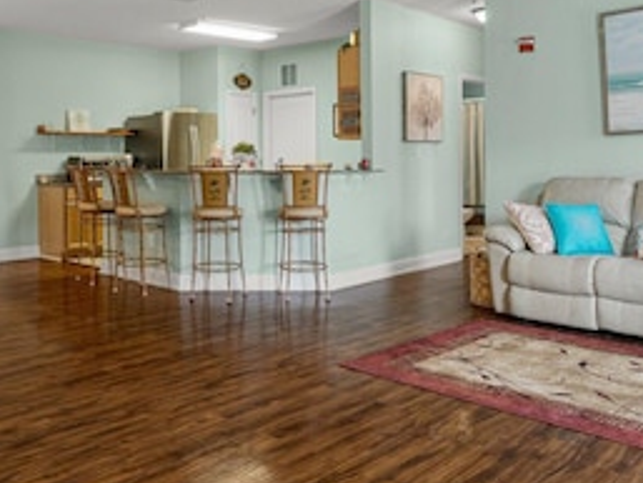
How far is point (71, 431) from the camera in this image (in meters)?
3.04

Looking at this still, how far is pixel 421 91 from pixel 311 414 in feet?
15.5

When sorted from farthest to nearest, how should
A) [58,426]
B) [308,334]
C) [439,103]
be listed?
[439,103]
[308,334]
[58,426]

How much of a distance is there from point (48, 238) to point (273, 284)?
327 centimetres

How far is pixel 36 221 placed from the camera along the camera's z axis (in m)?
8.15

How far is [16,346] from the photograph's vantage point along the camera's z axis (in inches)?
171

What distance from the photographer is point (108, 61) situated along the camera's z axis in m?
8.63

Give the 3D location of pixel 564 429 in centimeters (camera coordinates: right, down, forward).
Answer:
(101, 79, 329)

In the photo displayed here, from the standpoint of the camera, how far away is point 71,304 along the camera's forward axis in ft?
18.4

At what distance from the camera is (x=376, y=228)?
22.8 ft

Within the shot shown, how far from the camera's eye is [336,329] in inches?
195

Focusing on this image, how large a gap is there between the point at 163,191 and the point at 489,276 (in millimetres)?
2832

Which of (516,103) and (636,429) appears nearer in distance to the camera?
(636,429)

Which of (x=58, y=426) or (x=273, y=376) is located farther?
(x=273, y=376)

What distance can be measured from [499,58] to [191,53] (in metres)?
4.74

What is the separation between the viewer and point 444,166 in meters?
7.88

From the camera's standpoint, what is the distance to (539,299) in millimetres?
5081

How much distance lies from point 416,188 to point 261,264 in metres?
2.04

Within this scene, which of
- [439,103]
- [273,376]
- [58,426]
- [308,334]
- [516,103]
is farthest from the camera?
[439,103]

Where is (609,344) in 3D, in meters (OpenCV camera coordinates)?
(1.73, 0.60, 4.70)

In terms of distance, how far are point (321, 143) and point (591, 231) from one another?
469cm

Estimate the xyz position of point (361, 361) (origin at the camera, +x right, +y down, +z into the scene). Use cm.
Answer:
(20, 67, 419)

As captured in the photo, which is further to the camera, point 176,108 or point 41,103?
point 176,108
